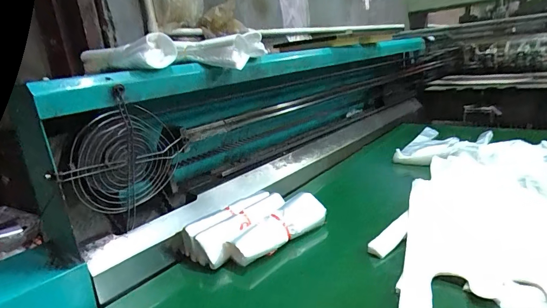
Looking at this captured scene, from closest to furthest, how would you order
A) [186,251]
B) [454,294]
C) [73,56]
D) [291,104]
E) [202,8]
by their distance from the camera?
[454,294] < [186,251] < [291,104] < [73,56] < [202,8]

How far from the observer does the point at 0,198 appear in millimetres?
1741

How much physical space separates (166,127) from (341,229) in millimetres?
392

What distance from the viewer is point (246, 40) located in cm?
64.0

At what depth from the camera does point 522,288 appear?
45.6 centimetres

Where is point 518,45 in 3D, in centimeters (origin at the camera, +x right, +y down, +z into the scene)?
(112.9, -50.0, 161.2)

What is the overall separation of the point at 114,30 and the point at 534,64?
185.5cm

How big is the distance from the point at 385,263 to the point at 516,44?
5.116 feet

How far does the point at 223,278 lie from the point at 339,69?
640 millimetres

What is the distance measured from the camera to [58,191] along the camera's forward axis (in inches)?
18.71

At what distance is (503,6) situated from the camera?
4.127 ft

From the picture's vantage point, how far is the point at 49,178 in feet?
1.516

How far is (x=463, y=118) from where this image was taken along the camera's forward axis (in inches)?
55.07

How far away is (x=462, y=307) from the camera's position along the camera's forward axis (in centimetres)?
45.1

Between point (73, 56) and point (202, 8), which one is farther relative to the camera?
point (202, 8)

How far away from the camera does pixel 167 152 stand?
1.934 ft

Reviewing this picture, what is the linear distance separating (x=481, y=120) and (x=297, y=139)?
32.32 inches

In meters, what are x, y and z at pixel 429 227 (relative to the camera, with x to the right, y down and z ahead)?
(0.295, 0.139, 0.663)

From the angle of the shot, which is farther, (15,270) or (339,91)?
(339,91)

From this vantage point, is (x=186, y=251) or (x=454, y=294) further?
(x=186, y=251)

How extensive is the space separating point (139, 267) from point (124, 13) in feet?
3.568

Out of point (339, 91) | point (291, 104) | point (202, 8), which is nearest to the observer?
point (291, 104)

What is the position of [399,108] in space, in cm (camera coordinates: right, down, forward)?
(48.9, -17.5, 135.3)
